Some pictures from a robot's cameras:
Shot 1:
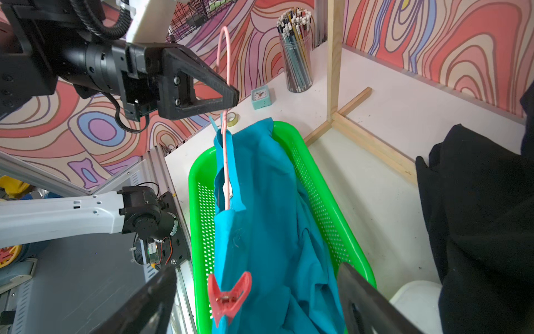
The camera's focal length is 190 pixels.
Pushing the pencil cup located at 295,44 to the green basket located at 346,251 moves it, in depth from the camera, closer
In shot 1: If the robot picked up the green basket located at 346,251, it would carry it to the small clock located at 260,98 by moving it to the left in the frame.
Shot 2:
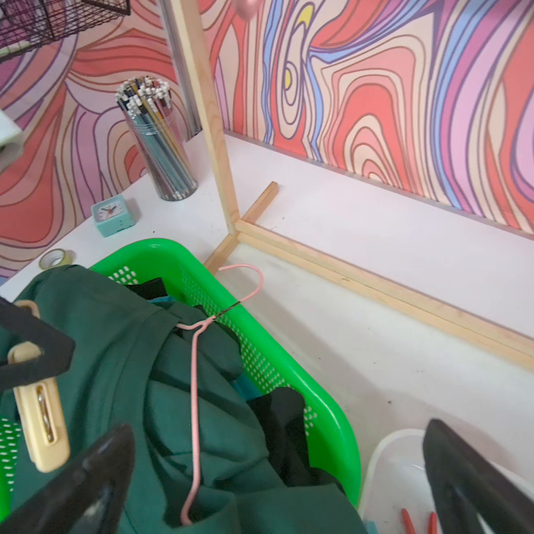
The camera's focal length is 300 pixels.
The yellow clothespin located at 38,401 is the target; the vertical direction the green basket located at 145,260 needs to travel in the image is down.
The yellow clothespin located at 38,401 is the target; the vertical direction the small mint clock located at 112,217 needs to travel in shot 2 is down.
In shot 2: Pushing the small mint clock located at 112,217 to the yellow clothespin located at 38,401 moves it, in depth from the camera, closer
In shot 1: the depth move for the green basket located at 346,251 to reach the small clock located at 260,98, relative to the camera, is farther
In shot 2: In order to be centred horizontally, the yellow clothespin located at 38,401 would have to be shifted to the right.
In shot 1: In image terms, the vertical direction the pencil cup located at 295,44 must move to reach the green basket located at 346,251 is down.
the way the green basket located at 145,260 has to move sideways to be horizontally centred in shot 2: right.
